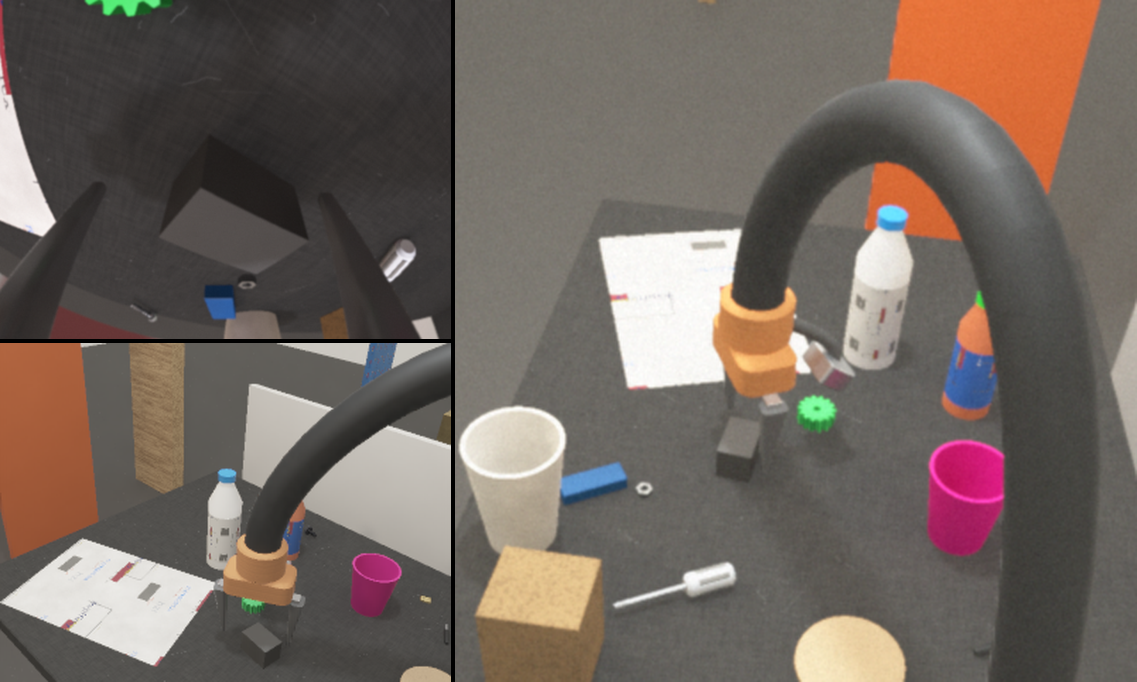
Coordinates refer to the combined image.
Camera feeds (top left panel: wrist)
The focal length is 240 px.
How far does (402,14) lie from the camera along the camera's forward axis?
6.3 centimetres

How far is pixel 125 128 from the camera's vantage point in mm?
101

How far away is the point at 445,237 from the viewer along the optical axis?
0.16 metres

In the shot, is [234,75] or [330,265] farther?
[330,265]

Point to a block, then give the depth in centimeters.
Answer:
[232, 210], 8.1 centimeters

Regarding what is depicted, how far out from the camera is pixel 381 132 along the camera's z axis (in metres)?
0.10

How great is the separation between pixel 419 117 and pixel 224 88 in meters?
0.10

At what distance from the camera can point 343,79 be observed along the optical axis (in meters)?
0.08

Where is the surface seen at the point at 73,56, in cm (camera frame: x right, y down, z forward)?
(-6.4, -4.6, 7.9)

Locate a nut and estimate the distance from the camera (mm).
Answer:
(246, 279), 173 mm

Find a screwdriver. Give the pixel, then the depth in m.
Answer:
(397, 258), 0.144 m

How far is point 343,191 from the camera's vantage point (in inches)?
4.78

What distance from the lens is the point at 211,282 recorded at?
0.615 feet

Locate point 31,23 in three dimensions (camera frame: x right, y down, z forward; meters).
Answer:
(-0.087, -0.063, 0.067)

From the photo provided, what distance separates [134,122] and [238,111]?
0.149 ft

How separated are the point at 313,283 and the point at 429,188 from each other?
12.9cm

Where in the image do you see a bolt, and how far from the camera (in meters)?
(150, 314), 0.237 meters

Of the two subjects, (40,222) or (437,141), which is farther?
(40,222)

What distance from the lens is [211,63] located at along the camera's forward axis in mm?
83

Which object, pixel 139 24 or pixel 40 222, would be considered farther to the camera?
pixel 40 222

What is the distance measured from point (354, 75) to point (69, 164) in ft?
0.48
